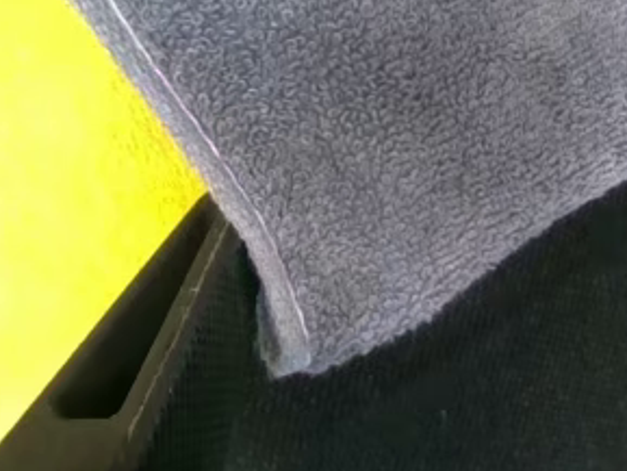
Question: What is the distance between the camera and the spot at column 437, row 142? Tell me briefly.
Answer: It's about 12.8 cm away.

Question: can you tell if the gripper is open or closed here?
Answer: No, I can't make out the gripper's jaws clearly enough in this view to say whether it's open or closed.

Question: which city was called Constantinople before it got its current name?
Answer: Istanbul was formerly called Constantinople.

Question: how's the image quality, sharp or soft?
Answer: It's a bit soft and low-res, though the looped texture in the middle is still readable, and the lower part is quite dark.

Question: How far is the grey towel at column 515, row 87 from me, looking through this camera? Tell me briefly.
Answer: About 13.2 cm.

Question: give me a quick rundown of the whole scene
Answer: A close-up of a grey terry cloth with a stitched hem, its corner pointing down towards the bottom of the frame. It sits over a dark, ribbed-looking fabric or surface, with a bright yellow area on the left. A dark, long piece with a recessed slot runs diagonally at the lower left.

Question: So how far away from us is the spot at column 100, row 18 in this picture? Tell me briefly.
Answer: The spot at column 100, row 18 sits about 11.1 cm away.

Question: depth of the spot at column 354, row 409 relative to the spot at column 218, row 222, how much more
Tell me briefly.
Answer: by 3.3 cm

